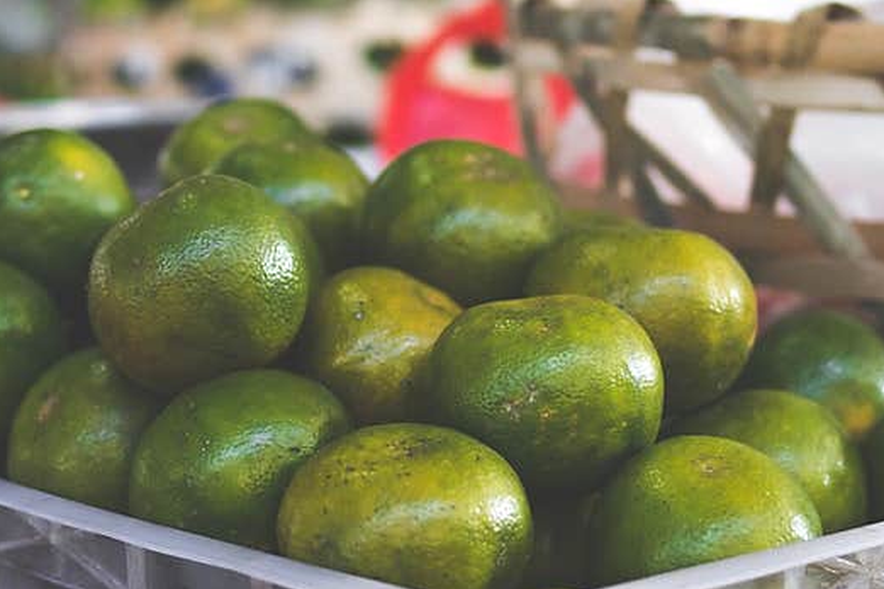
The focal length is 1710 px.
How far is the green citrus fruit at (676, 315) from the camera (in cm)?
79.4
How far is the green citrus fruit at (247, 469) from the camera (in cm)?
71.9
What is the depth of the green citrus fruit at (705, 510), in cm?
68.8
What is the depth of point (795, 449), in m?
0.78
